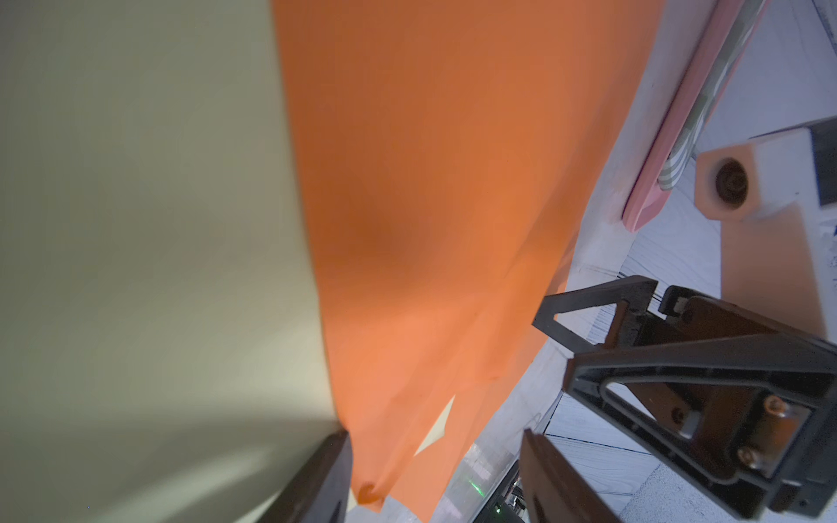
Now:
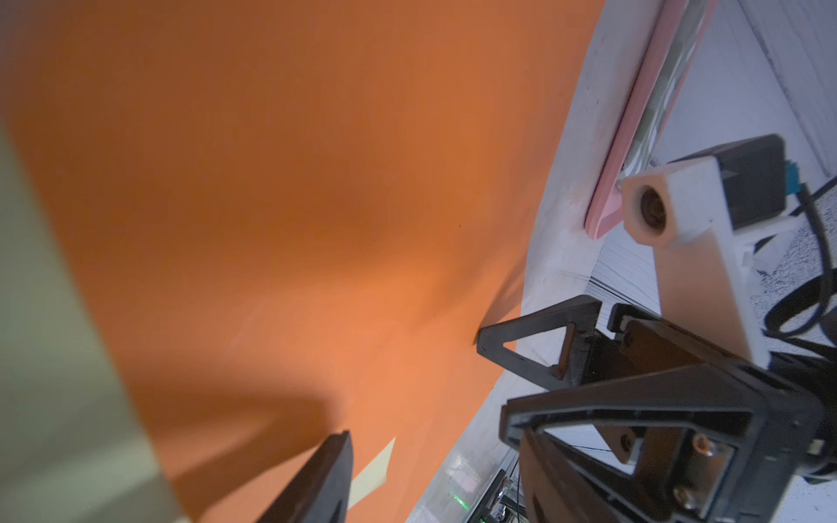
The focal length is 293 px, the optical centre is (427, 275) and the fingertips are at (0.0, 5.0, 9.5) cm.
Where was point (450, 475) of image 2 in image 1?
[470, 465]
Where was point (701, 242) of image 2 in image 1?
[783, 215]
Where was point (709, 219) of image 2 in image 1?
[796, 192]
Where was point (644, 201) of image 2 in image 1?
[720, 175]
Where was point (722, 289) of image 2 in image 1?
[801, 266]
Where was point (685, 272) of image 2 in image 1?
[759, 249]
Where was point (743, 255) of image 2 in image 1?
[823, 236]
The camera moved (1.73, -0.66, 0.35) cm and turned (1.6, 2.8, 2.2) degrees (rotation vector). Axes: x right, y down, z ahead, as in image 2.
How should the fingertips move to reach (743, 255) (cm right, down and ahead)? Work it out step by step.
In image 1: (823, 236)
Lens distortion: small
Corrected for the turn = (823, 236) rotated by (-1.6, -2.8, -2.2) degrees = (782, 232)
Disparity in x = 782 - 743 = 39 px
Pixels from centre = 782 - 427 = 355 px
Depth = (focal length × move right - pixels from centre × move ahead) / disparity = (293 × 1.73 - 355 × 0.35) / 39 = (506.89 - 124.25) / 39 = 382.64 / 39 = 9.8 cm
Right of the camera = (x - centre x) × depth / focal length = (743 - 427) × 9.8 / 293 = 10.6 cm
Down from the camera = (y - centre y) × depth / focal length = (255 - 275) × 9.8 / 293 = -0.7 cm
Offset = (right, down, depth) - fingertips = (10.6, -0.7, 9.8) - (0.0, 5.0, 9.5) = (10.6, -5.7, 0.3) cm
Between the fingers? no
